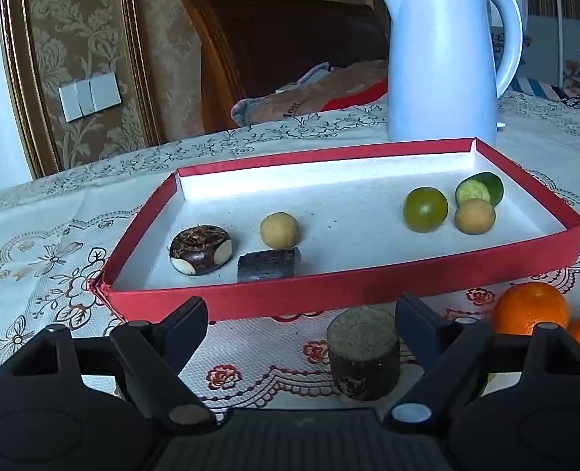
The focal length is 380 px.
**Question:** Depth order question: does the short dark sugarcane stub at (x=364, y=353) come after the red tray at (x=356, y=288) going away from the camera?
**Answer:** no

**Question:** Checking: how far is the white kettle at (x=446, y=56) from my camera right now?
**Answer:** 37.7 centimetres

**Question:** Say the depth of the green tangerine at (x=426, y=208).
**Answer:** 26.4 centimetres

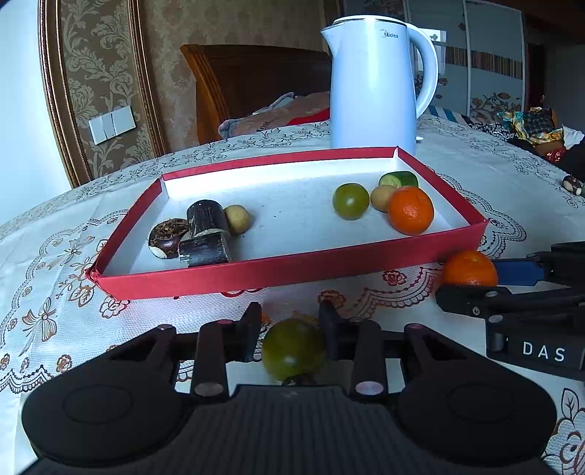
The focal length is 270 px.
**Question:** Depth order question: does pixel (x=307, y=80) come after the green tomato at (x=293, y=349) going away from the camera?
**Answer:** yes

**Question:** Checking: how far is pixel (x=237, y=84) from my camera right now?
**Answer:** 114.6 centimetres

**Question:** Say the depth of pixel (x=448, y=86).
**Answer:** 257.6 centimetres

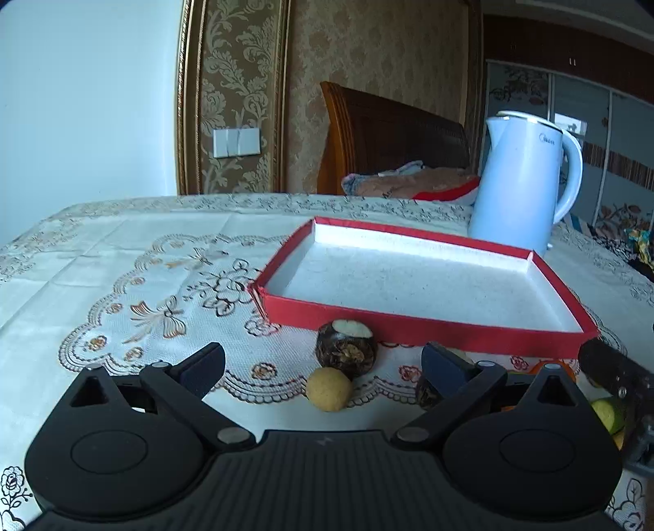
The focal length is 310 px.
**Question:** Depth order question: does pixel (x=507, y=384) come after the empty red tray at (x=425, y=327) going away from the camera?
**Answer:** no

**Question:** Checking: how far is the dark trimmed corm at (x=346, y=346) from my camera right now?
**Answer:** 19.1 centimetres

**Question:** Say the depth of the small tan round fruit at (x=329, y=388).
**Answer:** 17.2 centimetres

